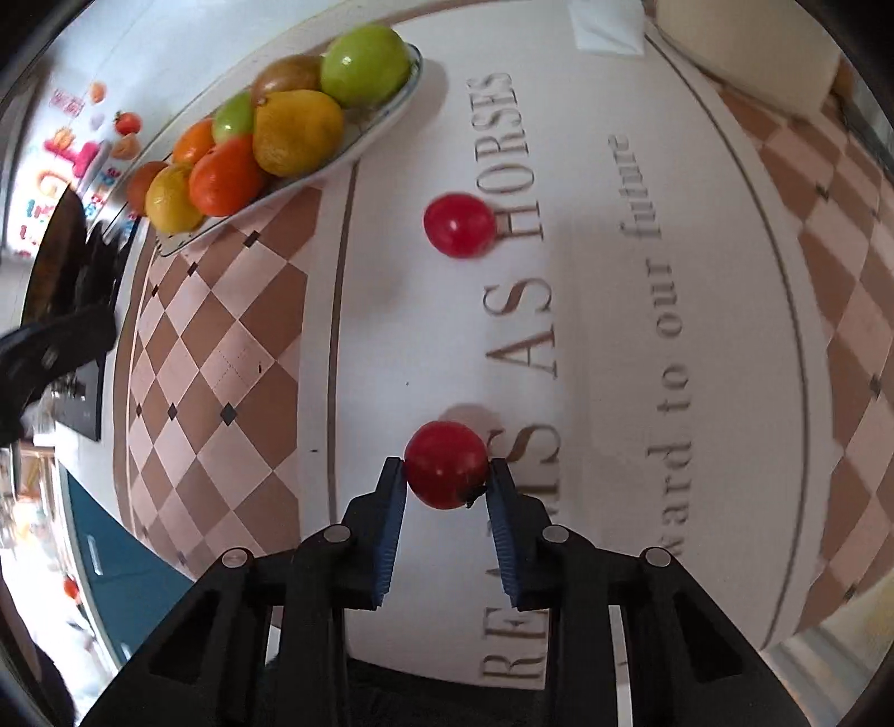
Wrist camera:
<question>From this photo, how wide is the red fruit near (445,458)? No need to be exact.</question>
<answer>A grasp on the red fruit near (445,458) requires a jaw opening of about 28 mm.</answer>
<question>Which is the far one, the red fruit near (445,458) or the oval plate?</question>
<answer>When the red fruit near (445,458) and the oval plate are compared by camera distance, the farther is the oval plate.</answer>
